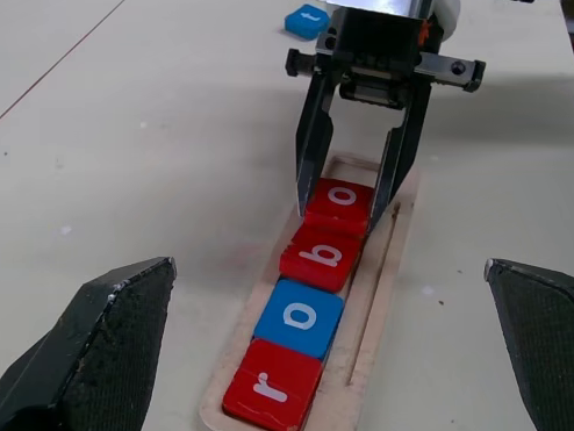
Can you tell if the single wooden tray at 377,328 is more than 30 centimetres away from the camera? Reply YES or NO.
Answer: NO.
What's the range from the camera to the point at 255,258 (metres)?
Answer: The point at 255,258 sits about 0.226 metres away.
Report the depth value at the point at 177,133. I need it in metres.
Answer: It's roughly 0.290 metres from the lens.
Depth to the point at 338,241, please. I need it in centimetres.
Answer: Its depth is about 21.7 centimetres.
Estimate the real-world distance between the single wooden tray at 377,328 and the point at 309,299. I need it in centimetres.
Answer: 3.1 centimetres or so.
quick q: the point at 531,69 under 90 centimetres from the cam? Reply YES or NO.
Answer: YES.
